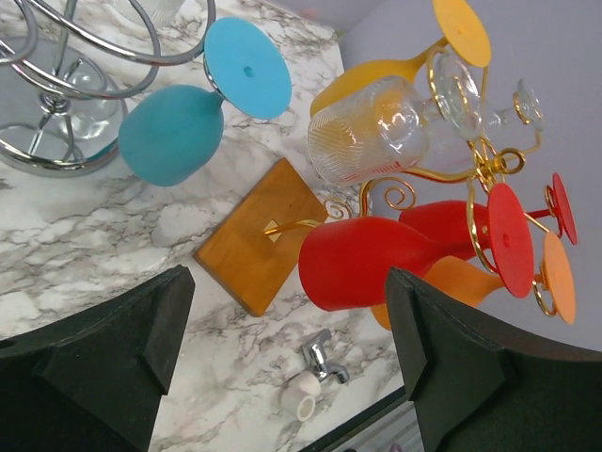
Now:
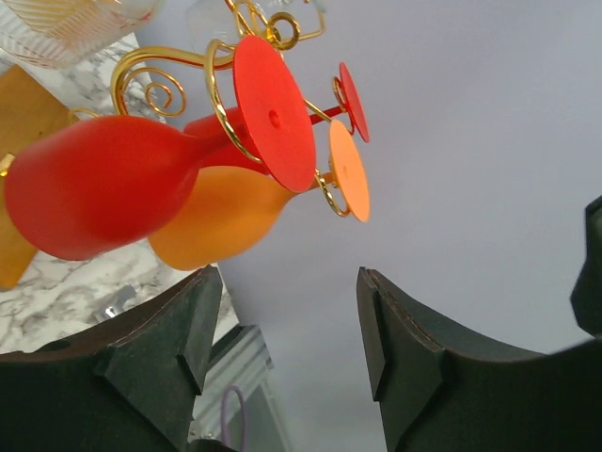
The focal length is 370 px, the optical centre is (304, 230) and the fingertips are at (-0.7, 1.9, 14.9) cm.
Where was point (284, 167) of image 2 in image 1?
[511, 278]
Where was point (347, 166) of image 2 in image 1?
[557, 270]
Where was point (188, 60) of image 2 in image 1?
[427, 176]
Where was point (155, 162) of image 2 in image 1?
[405, 256]
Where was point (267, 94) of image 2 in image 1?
[504, 223]
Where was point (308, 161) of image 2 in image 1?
[528, 271]
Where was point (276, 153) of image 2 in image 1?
[506, 267]
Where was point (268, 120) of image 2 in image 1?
[502, 241]
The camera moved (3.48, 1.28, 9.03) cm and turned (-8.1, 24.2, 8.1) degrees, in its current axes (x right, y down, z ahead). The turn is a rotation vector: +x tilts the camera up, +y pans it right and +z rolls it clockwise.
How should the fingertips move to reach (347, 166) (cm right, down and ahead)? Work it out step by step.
Match in image 1: (557, 270)
Lens distortion: small
With the camera's turn undone = (557, 270) rotated by (8.1, -24.2, -8.1) degrees = (370, 195)
Shift in y = 195 - 166 = 29 px
Pixels from centre = 195 - 230 = -35 px
Depth = (focal length * move down - pixels from centre * move ahead) / shift = (370 * 1.28 - (-35) * 9.03) / 29 = (473.6 - (-316.05)) / 29 = 789.65 / 29 = 27.2 cm
Right of the camera = (x - centre x) * depth / focal length = (347 - 304) * 27.2 / 370 = 3.2 cm
Down from the camera = (y - centre y) * depth / focal length = (166 - 230) * 27.2 / 370 = -4.7 cm
From the fingertips = (right, down, depth) - fingertips = (3.2, -4.7, 27.2) - (-0.7, 1.9, 14.9) = (3.9, -6.6, 12.3) cm
Would the fingertips close on that exact spot? no
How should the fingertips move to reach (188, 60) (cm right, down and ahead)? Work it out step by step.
Match in image 1: (427, 176)
Lens distortion: small
With the camera's turn undone = (427, 176) rotated by (8.1, -24.2, -8.1) degrees = (255, 118)
Shift in x = 255 - 188 = 67 px
Pixels from centre = 255 - 304 = -49 px
Depth = (focal length * move right - pixels from centre * move ahead) / shift = (370 * 3.48 - (-49) * 9.03) / 67 = (1287.6 - (-442.47)) / 67 = 1730.07 / 67 = 25.8 cm
Right of the camera = (x - centre x) * depth / focal length = (188 - 304) * 25.8 / 370 = -8.1 cm
Down from the camera = (y - centre y) * depth / focal length = (60 - 230) * 25.8 / 370 = -11.9 cm
From the fingertips = (right, down, depth) - fingertips = (-8.1, -11.9, 25.8) - (-0.7, 1.9, 14.9) = (-7.4, -13.8, 10.9) cm
Would the fingertips close on that exact spot? no
